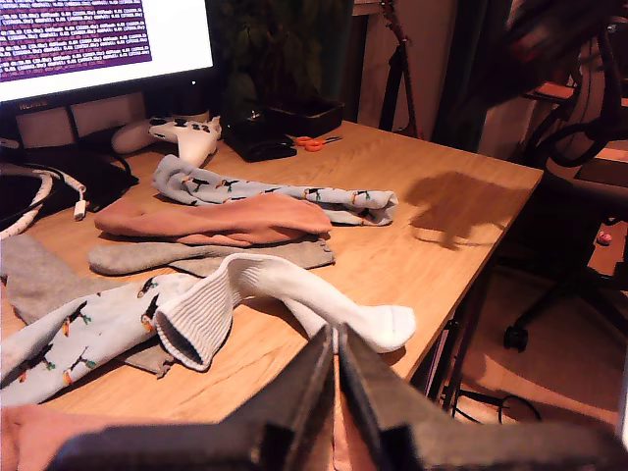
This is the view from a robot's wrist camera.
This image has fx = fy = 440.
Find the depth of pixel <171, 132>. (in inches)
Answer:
25.6 inches.
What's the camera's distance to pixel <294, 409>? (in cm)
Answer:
8.4 centimeters.
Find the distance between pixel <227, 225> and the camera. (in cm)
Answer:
46.9 centimeters.
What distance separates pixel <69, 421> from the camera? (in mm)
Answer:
271 millimeters.
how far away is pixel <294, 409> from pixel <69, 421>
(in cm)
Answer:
25.1 centimeters.
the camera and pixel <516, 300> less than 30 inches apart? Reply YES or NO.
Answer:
NO.
